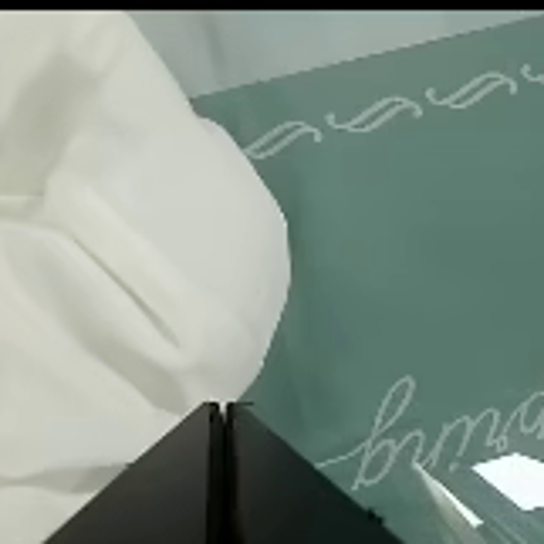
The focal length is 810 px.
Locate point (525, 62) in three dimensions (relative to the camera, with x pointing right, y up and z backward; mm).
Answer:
(86, 71, -283)

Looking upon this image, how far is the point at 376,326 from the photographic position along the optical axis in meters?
0.28

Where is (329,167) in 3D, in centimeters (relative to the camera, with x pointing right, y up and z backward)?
(1.9, 3.5, -27.1)

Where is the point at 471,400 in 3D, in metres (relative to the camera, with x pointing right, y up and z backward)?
(0.073, -0.047, -0.299)

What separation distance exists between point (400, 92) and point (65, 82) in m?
0.11

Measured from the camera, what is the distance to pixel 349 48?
267 millimetres

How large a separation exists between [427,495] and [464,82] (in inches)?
5.83

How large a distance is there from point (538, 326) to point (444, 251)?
0.158 feet

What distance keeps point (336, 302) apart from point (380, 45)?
0.09 metres

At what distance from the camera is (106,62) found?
0.796 feet

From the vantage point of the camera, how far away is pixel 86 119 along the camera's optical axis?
0.798 ft

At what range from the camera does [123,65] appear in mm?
243

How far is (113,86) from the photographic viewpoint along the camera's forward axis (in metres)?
0.24

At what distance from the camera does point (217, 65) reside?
0.844ft

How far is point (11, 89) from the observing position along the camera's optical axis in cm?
24.1

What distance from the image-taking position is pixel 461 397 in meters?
0.30

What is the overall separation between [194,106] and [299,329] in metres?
0.08

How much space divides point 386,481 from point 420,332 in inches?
2.22
